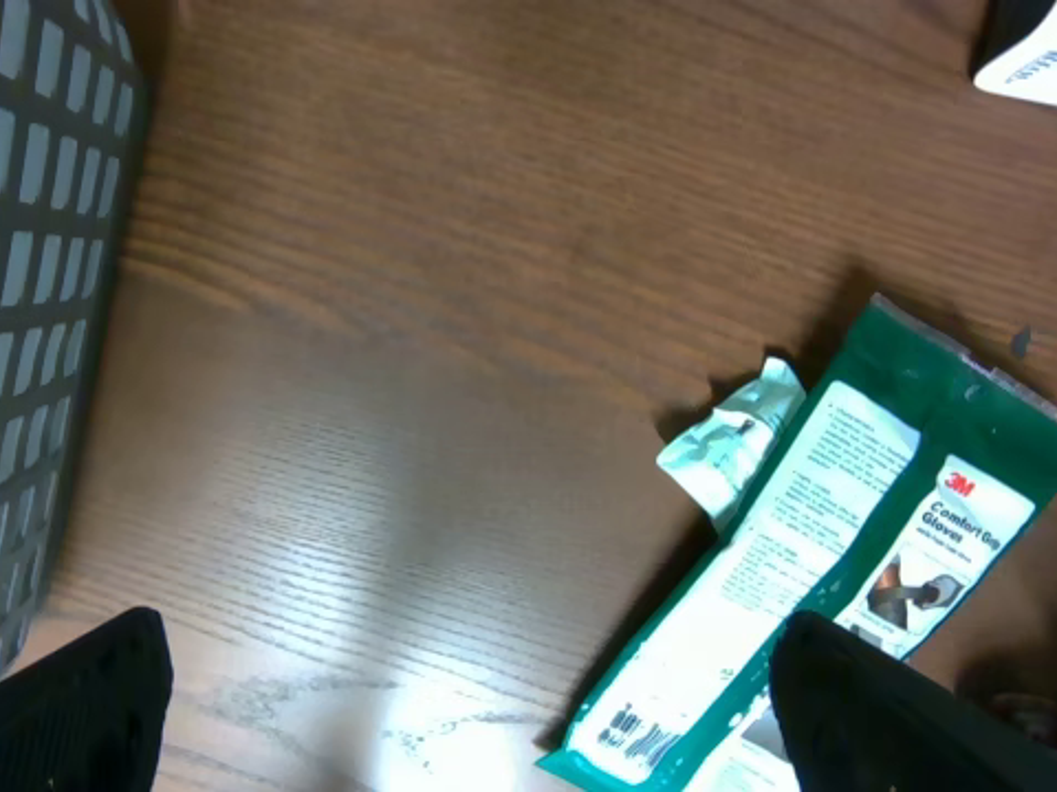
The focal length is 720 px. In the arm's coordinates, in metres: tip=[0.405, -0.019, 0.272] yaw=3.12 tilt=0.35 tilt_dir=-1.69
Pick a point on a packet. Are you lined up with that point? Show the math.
Packet: at (712, 458)
Spot straight below the gripper: (441, 401)
Offset right in the picture ≈ 0.135 m
Offset up in the picture ≈ -0.025 m
Picture right, in the arm's axes = (cos(yaw), sin(yaw)) = (cos(3.12), sin(3.12)) = (-1.000, 0.022)
Picture up, in the arm's axes = (-sin(yaw), cos(yaw)) = (-0.022, -1.000)
Move = offset right × picture right + offset up × picture up = 0.135 × (-1.000, 0.022) + (-0.025) × (-0.022, -1.000) = (-0.134, 0.028) m
Goal = tip + move = (0.405, -0.019) + (-0.134, 0.028) = (0.271, 0.009) m
Length of the move = √((-0.134)² + 0.028²) = 0.137 m
Lined up (within 0.02 m)? 0.137 ≥ 0.02, so no
